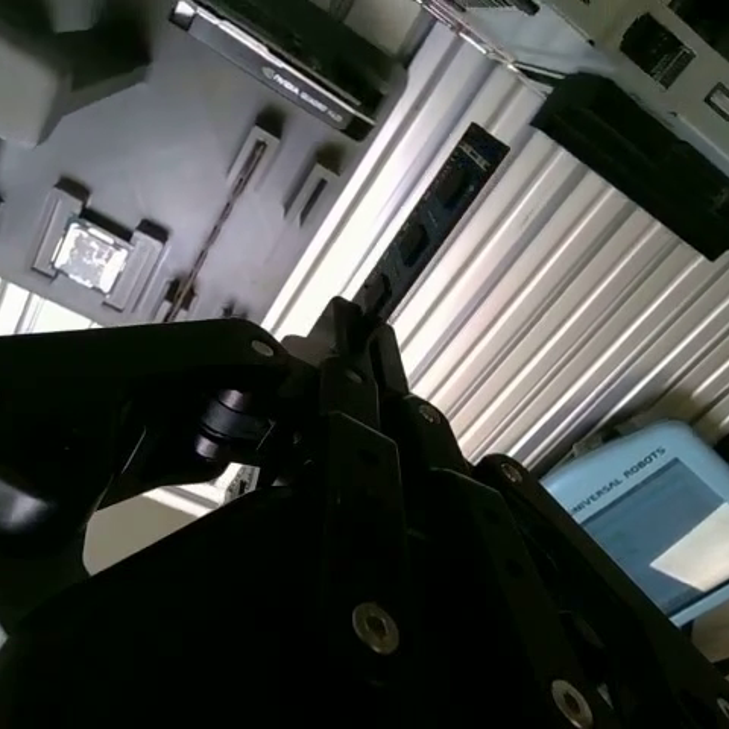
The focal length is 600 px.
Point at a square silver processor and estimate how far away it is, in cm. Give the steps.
Location: (90, 257)
Edge pixels: (61, 242), (120, 271)
Apparent span = √((120 − 61)² + (271 − 242)²) = 66 px
Physical span ≈ 3.5 cm
Depth = focal length × physical span / apparent span = 600 × 3.5 / 66 = 31.8 cm
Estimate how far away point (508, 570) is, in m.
0.079
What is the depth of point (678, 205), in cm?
20.5
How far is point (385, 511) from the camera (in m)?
0.081
